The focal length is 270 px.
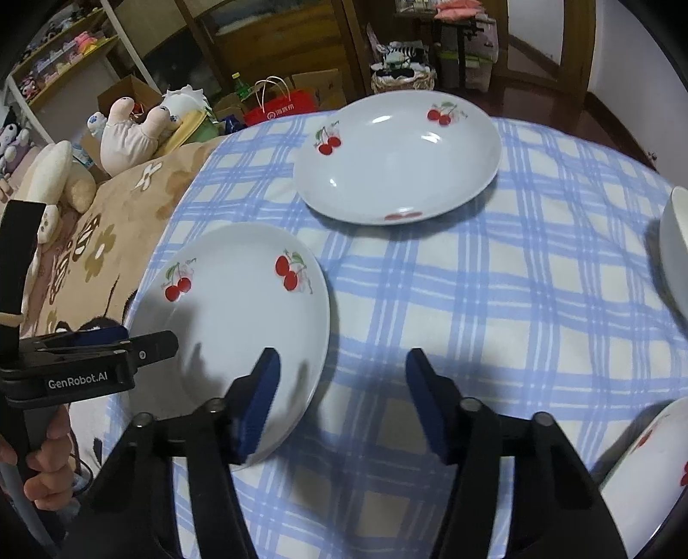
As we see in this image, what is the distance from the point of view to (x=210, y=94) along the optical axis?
109.9cm

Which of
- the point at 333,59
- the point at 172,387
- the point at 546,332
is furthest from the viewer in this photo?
the point at 333,59

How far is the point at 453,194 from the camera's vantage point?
18.4cm

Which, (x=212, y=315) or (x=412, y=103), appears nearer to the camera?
(x=212, y=315)

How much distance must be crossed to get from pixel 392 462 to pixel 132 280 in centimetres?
32.5

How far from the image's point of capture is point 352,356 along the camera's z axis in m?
0.153

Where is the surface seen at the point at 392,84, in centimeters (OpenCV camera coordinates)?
(19.2, -78.1, 80.2)

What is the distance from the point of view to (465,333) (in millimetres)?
142

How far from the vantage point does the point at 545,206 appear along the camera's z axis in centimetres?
15.9

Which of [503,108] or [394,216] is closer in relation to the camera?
[394,216]

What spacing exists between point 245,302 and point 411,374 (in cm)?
13.7

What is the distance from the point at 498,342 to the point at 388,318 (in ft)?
0.225

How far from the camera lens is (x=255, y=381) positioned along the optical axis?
89 mm

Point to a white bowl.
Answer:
(675, 250)

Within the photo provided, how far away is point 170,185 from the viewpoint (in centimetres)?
32.2

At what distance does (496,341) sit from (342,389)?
94 mm

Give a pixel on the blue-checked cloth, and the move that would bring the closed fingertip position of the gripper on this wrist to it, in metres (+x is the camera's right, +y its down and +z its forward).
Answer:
(495, 301), offset (0.092, -0.026, 0.014)

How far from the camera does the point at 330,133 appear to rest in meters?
0.250

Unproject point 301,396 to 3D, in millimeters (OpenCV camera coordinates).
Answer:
(-24, 64, 142)
